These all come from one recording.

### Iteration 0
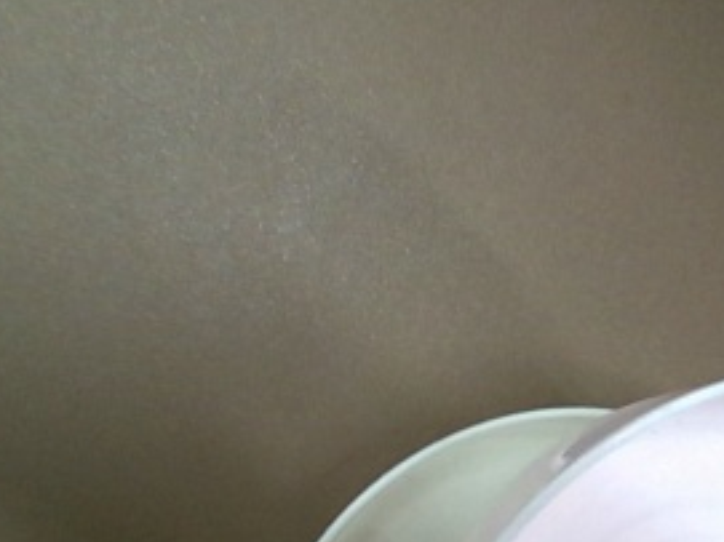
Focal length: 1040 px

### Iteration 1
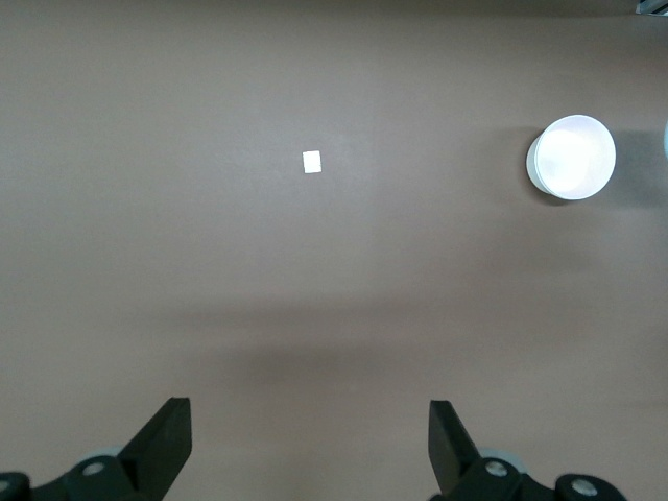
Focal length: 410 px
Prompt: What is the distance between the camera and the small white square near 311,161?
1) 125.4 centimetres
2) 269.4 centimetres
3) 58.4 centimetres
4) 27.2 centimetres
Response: 3) 58.4 centimetres

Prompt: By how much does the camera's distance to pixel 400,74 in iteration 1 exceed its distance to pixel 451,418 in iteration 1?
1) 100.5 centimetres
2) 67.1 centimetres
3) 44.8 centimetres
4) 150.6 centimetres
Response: 3) 44.8 centimetres

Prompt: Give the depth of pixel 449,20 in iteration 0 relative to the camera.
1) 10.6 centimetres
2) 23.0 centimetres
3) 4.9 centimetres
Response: 2) 23.0 centimetres

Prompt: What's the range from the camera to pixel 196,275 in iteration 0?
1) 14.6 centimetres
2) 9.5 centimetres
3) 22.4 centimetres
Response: 3) 22.4 centimetres

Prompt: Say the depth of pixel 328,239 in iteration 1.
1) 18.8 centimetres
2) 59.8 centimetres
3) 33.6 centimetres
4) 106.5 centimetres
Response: 2) 59.8 centimetres

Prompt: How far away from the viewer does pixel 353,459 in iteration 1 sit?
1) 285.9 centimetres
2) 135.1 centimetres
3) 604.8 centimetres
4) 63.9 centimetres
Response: 4) 63.9 centimetres

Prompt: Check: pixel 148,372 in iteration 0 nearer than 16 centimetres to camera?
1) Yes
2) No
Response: 2) No

